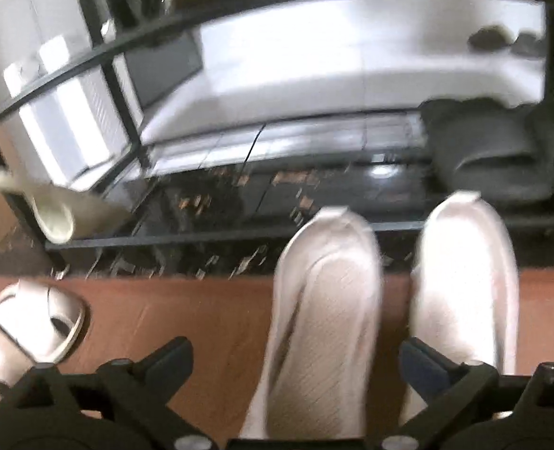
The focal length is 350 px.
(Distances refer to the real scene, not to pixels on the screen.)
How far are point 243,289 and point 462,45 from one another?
1.36 meters

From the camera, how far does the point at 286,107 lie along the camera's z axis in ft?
2.65

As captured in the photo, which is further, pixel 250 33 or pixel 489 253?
pixel 250 33

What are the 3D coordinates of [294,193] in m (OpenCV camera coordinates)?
(0.023, -0.043, 0.479)

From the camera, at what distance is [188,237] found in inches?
14.09

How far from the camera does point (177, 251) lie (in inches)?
16.98

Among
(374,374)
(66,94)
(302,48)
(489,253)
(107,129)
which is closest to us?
(489,253)

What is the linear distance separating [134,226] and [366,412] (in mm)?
418

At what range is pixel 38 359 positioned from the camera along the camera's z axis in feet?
1.03

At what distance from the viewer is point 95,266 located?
17.83 inches

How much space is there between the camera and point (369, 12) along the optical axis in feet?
4.33

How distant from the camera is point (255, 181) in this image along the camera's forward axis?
529 millimetres

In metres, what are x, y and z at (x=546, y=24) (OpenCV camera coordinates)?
(0.398, -0.320, 0.352)

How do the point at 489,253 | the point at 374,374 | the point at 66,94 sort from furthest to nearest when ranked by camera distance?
the point at 66,94, the point at 374,374, the point at 489,253

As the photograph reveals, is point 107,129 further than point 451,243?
Yes

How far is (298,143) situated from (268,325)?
38.1 cm

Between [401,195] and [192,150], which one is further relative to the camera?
[192,150]

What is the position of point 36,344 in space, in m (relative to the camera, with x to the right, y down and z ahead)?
(-0.271, 0.125, 0.311)

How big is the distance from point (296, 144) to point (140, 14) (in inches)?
40.00

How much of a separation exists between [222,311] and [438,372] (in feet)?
0.87

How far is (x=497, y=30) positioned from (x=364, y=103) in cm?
89.7

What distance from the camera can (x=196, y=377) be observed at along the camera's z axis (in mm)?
278

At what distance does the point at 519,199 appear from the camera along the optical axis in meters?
0.27
